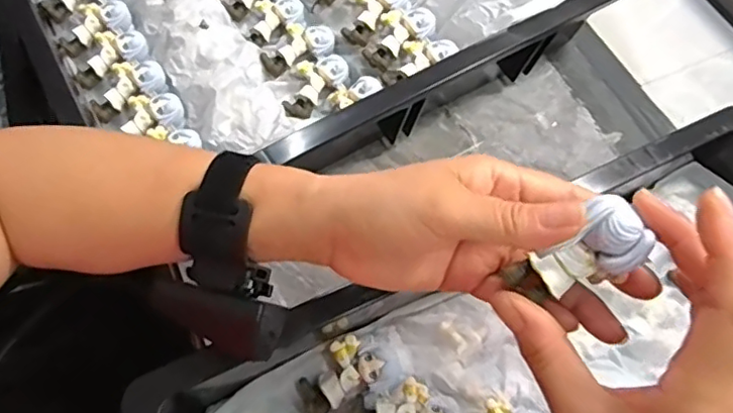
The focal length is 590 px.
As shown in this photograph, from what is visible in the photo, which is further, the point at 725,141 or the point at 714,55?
the point at 714,55

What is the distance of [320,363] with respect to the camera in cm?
38.0

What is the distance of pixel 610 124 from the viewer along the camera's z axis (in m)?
0.504

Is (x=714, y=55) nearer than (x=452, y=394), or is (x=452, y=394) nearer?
(x=452, y=394)

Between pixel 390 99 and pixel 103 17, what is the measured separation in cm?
24.8

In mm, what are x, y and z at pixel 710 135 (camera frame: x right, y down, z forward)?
(220, -48, 408)

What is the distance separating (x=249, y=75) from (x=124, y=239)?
0.191 meters

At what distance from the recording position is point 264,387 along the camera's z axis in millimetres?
372

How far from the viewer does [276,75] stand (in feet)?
1.522

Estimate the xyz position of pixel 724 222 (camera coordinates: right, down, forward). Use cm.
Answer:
(12.5, 0.4, 22.7)

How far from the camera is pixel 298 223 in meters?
0.269

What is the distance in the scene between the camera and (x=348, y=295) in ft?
1.101

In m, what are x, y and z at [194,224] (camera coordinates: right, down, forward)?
(-0.082, 0.008, 0.275)

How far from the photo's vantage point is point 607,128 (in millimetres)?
503

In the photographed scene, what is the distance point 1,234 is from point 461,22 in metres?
0.335

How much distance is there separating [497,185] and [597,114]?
0.280 m

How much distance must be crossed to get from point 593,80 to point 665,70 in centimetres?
6.8

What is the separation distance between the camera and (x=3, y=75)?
1.682 ft

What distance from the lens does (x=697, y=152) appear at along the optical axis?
0.433 metres

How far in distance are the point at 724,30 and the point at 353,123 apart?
389 mm
